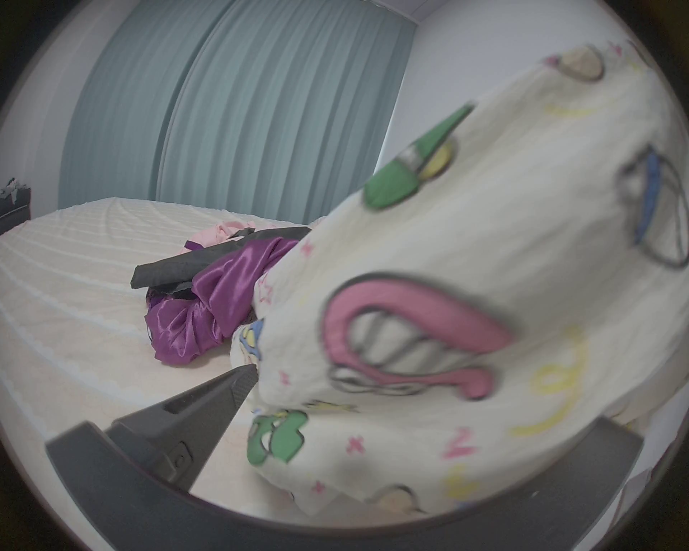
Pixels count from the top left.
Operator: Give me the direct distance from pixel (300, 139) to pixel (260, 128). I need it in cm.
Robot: 31.3 cm
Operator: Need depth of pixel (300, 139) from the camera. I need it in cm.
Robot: 121.1 cm
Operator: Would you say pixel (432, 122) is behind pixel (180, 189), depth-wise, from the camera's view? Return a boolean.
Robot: false
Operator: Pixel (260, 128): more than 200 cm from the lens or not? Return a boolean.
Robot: false
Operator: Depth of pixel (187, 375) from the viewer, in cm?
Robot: 12.6 cm
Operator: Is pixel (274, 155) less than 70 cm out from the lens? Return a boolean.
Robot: false
